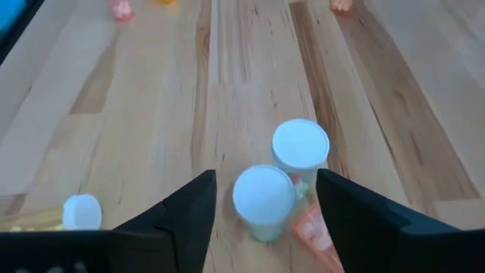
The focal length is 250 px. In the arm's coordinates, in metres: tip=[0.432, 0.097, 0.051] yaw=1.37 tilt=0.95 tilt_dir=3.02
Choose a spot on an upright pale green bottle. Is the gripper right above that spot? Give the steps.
Upright pale green bottle: pixel (264, 199)
Spot straight below the gripper: (270, 178)
Offset right in the picture ~ -0.002 m
Offset up in the picture ~ -0.010 m
Picture right, in the arm's axes = (cos(yaw), sin(yaw)) = (cos(1.37), sin(1.37)) = (0.199, 0.980)
Picture up, in the arm's axes = (-sin(yaw), cos(yaw)) = (-0.980, 0.199)
Move = offset right * picture right + offset up * picture up = -0.002 * (0.199, 0.980) + (-0.010) * (-0.980, 0.199) = (0.009, -0.004) m
New position = tip + move = (0.432, 0.097) + (0.009, -0.004) = (0.441, 0.093) m
Distance to move = sqrt(0.009**2 + (-0.004)**2) = 0.010 m
Lined up (within 0.02 m)? 0.010 < 0.02, so yes
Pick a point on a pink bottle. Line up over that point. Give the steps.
Pink bottle: pixel (314, 228)
Spot straight below the gripper: (270, 178)
Offset right in the picture ~ 0.025 m
Offset up in the picture ~ -0.008 m
Picture right, in the arm's axes = (cos(yaw), sin(yaw)) = (cos(1.37), sin(1.37)) = (0.199, 0.980)
Picture up, in the arm's axes = (-sin(yaw), cos(yaw)) = (-0.980, 0.199)
Move = offset right * picture right + offset up * picture up = 0.025 * (0.199, 0.980) + (-0.008) * (-0.980, 0.199) = (0.013, 0.023) m
New position = tip + move = (0.432, 0.097) + (0.013, 0.023) = (0.445, 0.120) m
Distance to move = sqrt(0.013**2 + 0.023**2) = 0.026 m
Lined up already (within 0.02 m)? 0.026 >= 0.02, so no
